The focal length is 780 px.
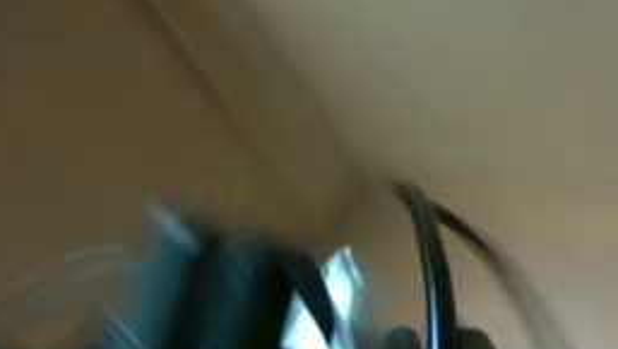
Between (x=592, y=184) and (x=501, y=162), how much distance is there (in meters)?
0.117

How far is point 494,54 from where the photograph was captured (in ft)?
2.505

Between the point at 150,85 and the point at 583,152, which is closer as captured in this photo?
the point at 583,152

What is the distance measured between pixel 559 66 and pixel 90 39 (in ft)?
1.754

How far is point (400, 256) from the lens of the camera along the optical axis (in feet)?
3.261

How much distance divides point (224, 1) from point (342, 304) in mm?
631

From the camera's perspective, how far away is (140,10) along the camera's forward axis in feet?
3.150

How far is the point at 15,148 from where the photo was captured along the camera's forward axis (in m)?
0.909

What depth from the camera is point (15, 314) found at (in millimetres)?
921

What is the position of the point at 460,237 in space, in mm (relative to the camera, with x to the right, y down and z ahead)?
(187, 76, 954)

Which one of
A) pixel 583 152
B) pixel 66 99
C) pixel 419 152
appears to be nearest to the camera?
pixel 583 152

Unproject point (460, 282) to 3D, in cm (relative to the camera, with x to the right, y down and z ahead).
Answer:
(17.4, 12.2, 89.2)

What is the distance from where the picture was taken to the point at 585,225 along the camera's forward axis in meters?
0.839

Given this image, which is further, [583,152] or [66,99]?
[66,99]

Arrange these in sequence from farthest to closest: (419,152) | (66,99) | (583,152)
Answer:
(419,152), (66,99), (583,152)

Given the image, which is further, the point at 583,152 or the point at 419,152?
the point at 419,152

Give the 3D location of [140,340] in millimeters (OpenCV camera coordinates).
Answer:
(-63, 63, 329)

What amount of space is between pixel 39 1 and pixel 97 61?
0.293 ft

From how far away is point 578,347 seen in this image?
72.9cm

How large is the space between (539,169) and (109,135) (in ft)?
1.631

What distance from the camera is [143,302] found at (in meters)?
0.337

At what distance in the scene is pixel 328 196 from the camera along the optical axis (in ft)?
3.722

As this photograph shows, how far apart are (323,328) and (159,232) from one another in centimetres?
12.5
